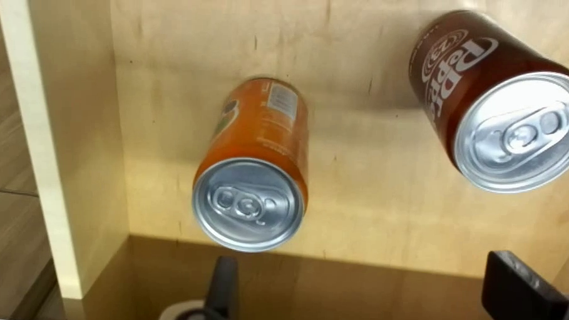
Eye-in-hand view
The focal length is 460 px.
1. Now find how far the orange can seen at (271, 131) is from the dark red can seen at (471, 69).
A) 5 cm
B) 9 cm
B) 9 cm
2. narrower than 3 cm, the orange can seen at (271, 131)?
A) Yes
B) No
B) No
